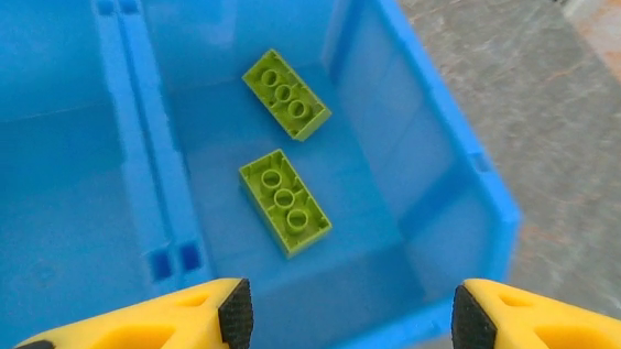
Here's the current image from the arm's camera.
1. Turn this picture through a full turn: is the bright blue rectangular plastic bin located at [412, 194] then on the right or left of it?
right
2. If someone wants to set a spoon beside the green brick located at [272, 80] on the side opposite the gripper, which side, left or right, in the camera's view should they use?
left
